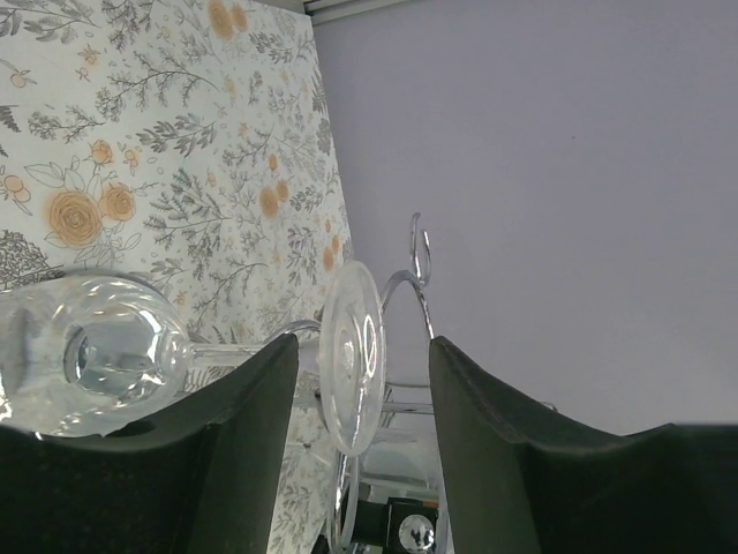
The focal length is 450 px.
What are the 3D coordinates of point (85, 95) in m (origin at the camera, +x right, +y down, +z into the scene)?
(-0.211, -0.138, 0.326)

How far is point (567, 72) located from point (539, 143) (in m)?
0.109

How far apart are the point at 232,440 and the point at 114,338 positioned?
0.283 meters

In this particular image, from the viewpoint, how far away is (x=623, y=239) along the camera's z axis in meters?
0.736

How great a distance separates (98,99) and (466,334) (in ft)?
2.353

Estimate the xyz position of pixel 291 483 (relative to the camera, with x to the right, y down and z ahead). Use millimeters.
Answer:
(-105, 260, 581)

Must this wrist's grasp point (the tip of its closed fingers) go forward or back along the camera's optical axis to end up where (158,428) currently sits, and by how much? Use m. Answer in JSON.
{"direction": "back", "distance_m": 0.077}

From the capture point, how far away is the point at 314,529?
635 millimetres

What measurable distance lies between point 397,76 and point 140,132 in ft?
1.588

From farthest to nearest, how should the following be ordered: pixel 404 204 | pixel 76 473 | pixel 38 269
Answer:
1. pixel 404 204
2. pixel 38 269
3. pixel 76 473

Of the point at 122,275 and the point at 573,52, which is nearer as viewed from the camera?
the point at 122,275

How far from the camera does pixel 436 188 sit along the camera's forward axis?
790mm

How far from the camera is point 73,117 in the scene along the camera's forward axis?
31.5 cm

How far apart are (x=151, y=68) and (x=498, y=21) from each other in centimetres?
51.8

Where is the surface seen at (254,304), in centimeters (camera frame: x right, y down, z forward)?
(-13.6, 2.5, 51.9)

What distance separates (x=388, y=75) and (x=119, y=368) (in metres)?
0.622

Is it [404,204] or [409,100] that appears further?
[404,204]

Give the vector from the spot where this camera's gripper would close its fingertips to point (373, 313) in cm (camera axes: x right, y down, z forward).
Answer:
(0.4, -0.6, 3.2)

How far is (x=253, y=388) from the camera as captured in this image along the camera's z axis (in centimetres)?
9.4

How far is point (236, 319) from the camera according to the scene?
1.598ft

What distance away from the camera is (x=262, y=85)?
0.553 metres

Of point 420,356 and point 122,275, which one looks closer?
point 122,275

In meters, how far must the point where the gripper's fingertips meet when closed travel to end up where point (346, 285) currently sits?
0.020

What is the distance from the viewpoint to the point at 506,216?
30.52 inches

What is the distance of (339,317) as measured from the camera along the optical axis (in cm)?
15.1

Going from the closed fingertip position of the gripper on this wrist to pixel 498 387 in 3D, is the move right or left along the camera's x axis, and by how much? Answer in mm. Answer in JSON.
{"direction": "right", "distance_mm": 31}

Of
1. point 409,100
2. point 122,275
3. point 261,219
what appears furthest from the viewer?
point 409,100
